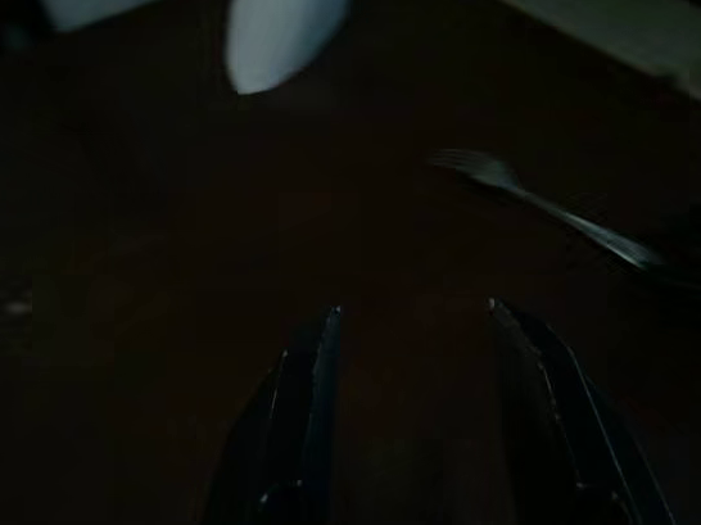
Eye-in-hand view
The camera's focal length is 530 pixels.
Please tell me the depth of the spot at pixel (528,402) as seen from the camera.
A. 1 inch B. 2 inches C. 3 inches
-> C
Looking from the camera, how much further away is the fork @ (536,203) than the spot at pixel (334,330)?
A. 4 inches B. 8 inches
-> B
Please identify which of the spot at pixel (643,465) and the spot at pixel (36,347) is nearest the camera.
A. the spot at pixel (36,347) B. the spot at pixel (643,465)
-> B
